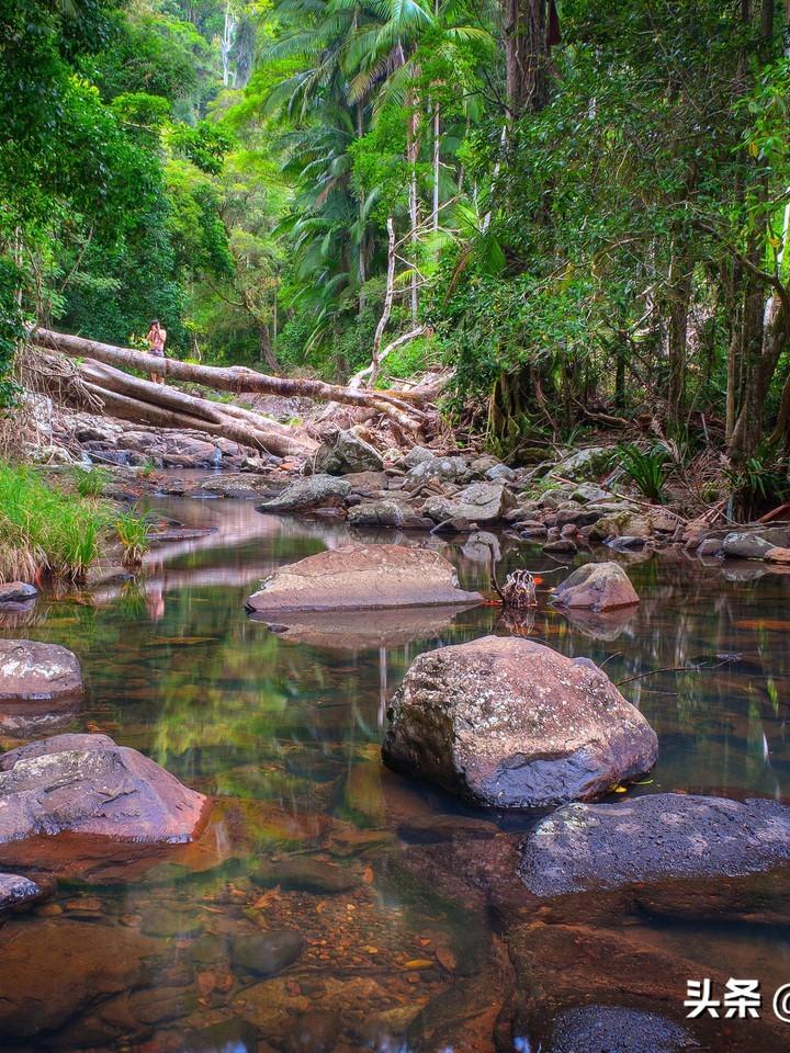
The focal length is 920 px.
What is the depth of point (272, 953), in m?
2.43
